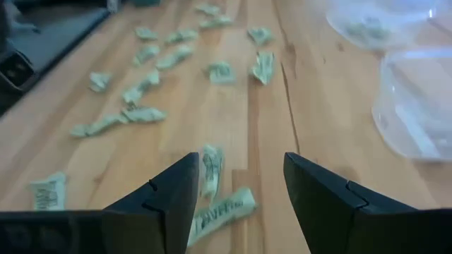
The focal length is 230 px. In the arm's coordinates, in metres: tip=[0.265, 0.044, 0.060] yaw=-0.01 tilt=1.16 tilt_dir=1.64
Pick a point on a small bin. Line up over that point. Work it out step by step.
Small bin: pixel (412, 109)
Where the gripper would land: (258, 226)
Offset right in the image ≈ 0.158 m
Offset up in the image ≈ 0.101 m
Image right, in the arm's axes = (cos(yaw), sin(yaw)) = (cos(-0.01), sin(-0.01)) = (1.000, -0.010)
Image up, in the arm's axes = (-sin(yaw), cos(yaw)) = (0.010, 1.000)
Move = offset right * image right + offset up * image up = 0.158 * (1.000, -0.010) + 0.101 * (0.010, 1.000) = (0.159, 0.099) m
New position = tip + move = (0.265, 0.044) + (0.159, 0.099) = (0.424, 0.143) m
Distance to move = sqrt(0.159^2 + 0.099^2) = 0.187 m
Lined up before moving (within 0.02 m)? 0.187 >= 0.02, so no
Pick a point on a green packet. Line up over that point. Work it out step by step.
Green packet: pixel (236, 207)
Where the gripper would land: (258, 226)
Offset right in the image ≈ -0.014 m
Offset up in the image ≈ 0.015 m
Image right, in the arm's axes = (cos(yaw), sin(yaw)) = (cos(-0.01), sin(-0.01)) = (1.000, -0.010)
Image up, in the arm's axes = (-sin(yaw), cos(yaw)) = (0.010, 1.000)
Move = offset right * image right + offset up * image up = -0.014 * (1.000, -0.010) + 0.015 * (0.010, 1.000) = (-0.014, 0.015) m
New position = tip + move = (0.265, 0.044) + (-0.014, 0.015) = (0.251, 0.059) m
Distance to move = sqrt((-0.014)^2 + 0.015^2) = 0.021 m
Lined up before moving (within 0.02 m)? 0.021 >= 0.02, so no
